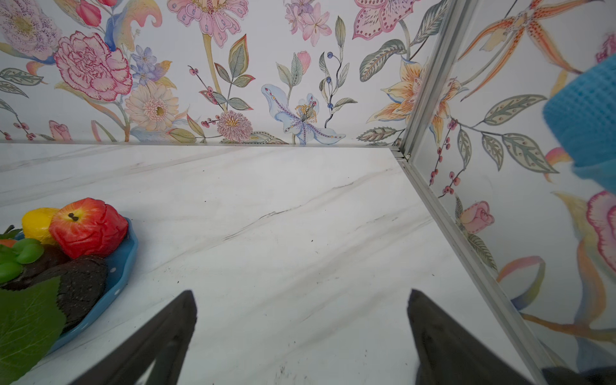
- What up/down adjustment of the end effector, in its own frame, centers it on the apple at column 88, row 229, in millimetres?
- The gripper's vertical error to the apple at column 88, row 229, expressed in its own frame, is 75 millimetres down.
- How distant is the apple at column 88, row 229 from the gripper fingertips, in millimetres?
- Looks like 308 millimetres.
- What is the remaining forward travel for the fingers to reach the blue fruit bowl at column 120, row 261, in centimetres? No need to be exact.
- About 15 centimetres along the axis.
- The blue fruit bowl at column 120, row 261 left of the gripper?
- Yes.
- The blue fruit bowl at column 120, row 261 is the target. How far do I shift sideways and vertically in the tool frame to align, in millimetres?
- The gripper should go 246 millimetres left and 129 millimetres down.
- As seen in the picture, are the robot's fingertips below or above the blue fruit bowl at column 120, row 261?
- The robot's fingertips appear below the blue fruit bowl at column 120, row 261 in the picture.
